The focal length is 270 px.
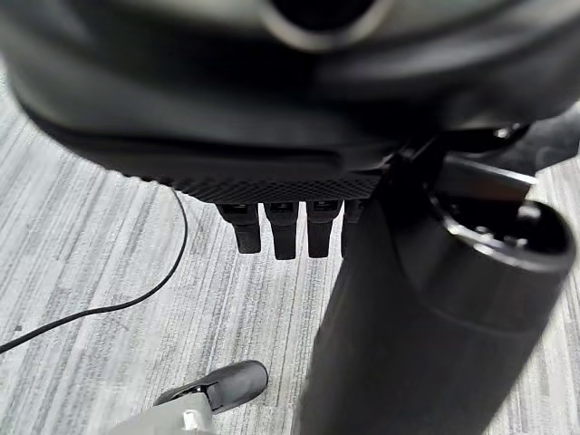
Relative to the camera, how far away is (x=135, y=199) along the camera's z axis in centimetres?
70.0

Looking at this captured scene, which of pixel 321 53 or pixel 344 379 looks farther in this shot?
pixel 344 379

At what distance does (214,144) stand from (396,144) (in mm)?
40

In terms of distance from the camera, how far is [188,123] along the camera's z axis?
0.06 meters

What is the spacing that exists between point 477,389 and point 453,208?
0.04 metres

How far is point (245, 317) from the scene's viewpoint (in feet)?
2.05

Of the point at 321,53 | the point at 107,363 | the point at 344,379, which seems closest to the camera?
the point at 321,53

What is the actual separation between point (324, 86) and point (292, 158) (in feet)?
0.06

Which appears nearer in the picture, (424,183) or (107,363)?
(424,183)

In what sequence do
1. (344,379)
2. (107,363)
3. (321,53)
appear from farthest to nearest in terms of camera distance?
(107,363)
(344,379)
(321,53)

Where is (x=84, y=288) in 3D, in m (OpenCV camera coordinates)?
(-0.503, 0.139, 0.632)

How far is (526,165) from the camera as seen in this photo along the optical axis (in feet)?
0.21

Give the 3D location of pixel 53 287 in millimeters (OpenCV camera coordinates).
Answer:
(-567, 135, 622)

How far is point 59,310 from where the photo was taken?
608 mm

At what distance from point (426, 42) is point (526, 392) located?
2.820 ft

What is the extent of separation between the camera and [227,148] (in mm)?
61

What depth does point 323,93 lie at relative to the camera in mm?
51

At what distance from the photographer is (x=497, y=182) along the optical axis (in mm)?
63

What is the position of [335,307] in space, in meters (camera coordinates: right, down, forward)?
(0.011, 0.027, 0.093)

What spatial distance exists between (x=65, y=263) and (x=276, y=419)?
0.60 meters

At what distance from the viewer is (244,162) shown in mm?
65

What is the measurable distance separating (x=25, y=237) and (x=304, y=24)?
0.91 meters
